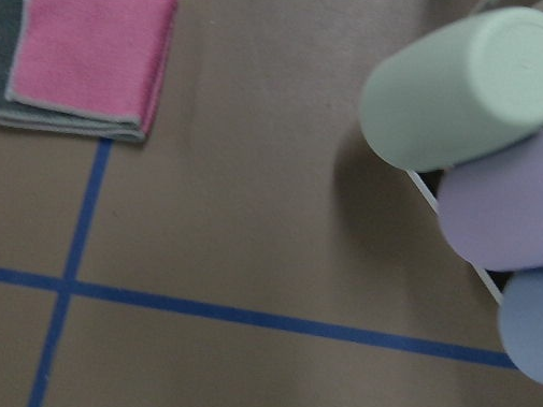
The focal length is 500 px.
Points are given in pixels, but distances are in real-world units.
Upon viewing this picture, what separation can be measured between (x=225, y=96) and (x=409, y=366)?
23.8 centimetres

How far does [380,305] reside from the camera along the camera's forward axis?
1.157 feet

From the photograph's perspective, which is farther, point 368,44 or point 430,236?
point 368,44

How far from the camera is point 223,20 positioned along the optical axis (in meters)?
0.384

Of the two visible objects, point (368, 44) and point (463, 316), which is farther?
point (368, 44)

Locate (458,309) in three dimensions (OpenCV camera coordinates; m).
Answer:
(0.135, 0.077, 0.353)

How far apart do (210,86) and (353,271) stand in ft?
0.574

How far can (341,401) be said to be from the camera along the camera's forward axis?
1.137 feet

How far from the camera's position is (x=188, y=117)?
374 millimetres

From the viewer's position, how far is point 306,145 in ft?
1.210

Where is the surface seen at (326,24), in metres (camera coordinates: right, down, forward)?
(0.043, -0.142, 0.387)

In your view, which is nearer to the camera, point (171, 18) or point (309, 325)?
point (309, 325)

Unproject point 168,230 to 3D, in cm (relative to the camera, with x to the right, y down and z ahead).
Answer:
(-7.4, 1.9, 36.2)

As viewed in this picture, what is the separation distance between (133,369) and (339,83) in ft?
0.839

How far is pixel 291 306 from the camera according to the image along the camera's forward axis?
356mm

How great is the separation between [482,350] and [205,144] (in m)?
0.251

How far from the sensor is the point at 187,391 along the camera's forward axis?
35.2 centimetres

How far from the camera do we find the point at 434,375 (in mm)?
347

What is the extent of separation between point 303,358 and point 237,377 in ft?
0.158

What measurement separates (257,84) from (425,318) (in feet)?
0.694

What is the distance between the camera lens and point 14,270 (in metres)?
0.367
